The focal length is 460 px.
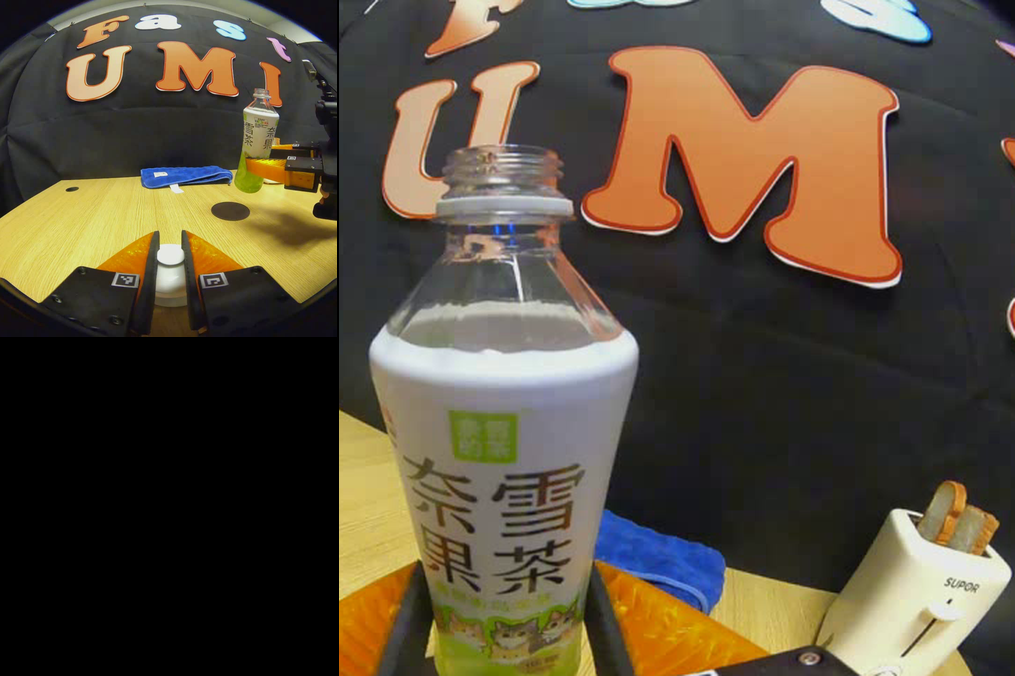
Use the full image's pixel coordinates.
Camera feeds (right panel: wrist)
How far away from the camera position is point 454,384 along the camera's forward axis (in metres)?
0.065

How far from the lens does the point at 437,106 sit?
57.4cm

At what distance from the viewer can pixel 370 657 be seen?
0.188 feet

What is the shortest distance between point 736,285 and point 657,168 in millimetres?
193

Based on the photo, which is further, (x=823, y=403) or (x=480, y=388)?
(x=823, y=403)

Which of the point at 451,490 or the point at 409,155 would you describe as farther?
the point at 409,155

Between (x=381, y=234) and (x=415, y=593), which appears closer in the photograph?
(x=415, y=593)

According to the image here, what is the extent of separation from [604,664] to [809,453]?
18.32 inches

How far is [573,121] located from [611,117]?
2.19 inches

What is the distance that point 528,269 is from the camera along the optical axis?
0.083 m

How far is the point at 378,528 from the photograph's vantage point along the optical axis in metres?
0.298

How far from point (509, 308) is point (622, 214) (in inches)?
19.73

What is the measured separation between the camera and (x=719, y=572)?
1.333 ft

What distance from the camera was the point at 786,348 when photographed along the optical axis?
52.1 cm

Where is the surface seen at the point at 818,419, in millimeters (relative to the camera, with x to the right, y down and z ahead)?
(176, 102, 514)

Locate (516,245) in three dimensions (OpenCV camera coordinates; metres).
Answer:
(-0.031, -0.021, 0.083)

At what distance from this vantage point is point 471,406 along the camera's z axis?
0.219ft
